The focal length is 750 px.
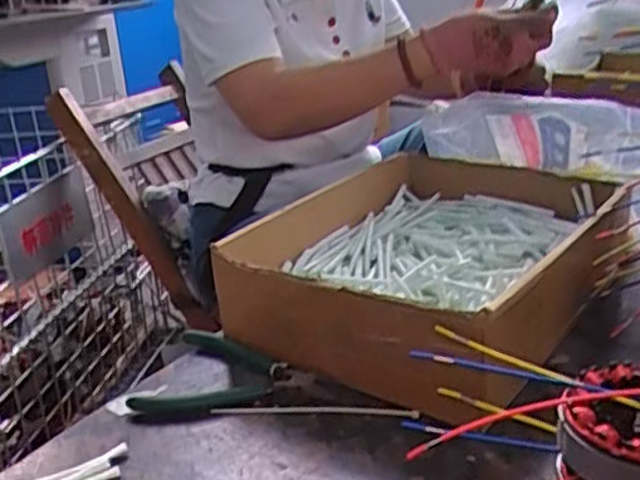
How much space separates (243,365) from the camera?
1.976 feet

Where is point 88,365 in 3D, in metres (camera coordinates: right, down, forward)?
(-0.403, 0.218, 1.296)

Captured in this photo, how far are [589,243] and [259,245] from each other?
10.55 inches

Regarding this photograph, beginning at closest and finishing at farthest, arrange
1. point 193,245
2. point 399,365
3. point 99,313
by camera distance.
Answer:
point 399,365
point 193,245
point 99,313

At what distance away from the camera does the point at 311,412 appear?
538 mm

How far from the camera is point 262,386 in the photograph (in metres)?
0.56

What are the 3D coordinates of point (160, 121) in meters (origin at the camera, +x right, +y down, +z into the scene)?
(-0.329, -0.245, 1.540)

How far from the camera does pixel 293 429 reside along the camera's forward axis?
52.3cm

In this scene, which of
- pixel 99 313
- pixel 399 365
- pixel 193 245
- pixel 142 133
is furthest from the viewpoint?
pixel 142 133

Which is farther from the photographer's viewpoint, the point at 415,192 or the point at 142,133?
the point at 142,133

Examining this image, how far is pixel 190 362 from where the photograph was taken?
0.61 m

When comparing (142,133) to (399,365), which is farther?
(142,133)

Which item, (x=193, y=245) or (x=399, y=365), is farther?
(x=193, y=245)

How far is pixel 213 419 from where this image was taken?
0.54 m

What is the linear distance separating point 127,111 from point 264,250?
0.78 m

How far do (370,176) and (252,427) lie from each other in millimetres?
329

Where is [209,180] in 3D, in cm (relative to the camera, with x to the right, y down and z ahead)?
(-17.0, -9.1, 114.8)

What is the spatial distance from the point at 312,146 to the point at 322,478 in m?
0.68

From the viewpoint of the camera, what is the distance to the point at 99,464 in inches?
19.20

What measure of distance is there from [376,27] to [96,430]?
80.1 centimetres

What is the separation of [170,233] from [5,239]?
0.25m

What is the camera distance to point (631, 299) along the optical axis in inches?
26.73

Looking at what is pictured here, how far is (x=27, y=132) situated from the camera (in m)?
1.58
